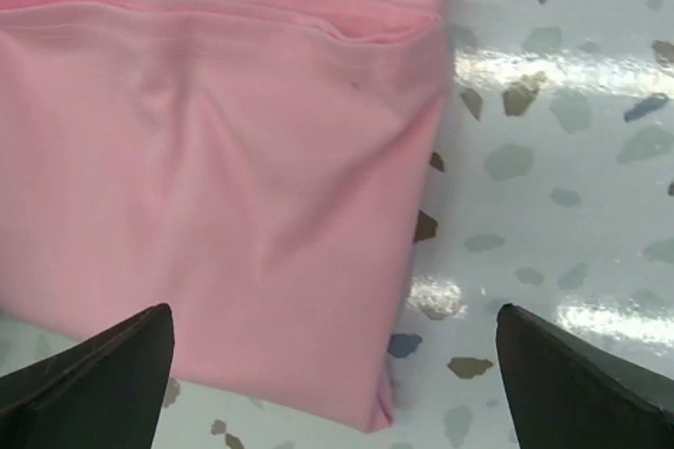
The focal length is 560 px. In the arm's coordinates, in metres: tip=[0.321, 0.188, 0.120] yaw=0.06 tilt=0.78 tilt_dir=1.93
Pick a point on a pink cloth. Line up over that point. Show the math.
Pink cloth: at (218, 77)
Going straight down, the gripper lands at: (397, 266)
Gap right in the image ≈ -0.074 m
Gap up in the image ≈ 0.079 m
Image right, in the arm's axes = (cos(yaw), sin(yaw)) = (cos(0.06), sin(0.06)) = (0.998, 0.060)
Image up, in the arm's axes = (-sin(yaw), cos(yaw)) = (-0.060, 0.998)
Move = gap right × image right + gap up × image up = -0.074 × (0.998, 0.060) + 0.079 × (-0.060, 0.998) = (-0.079, 0.074) m
Goal = tip + move = (0.321, 0.188) + (-0.079, 0.074) = (0.242, 0.262) m
Length of the move = √((-0.079)² + 0.074²) = 0.108 m
Lined up already (within 0.02 m)? 0.108 ≥ 0.02, so no
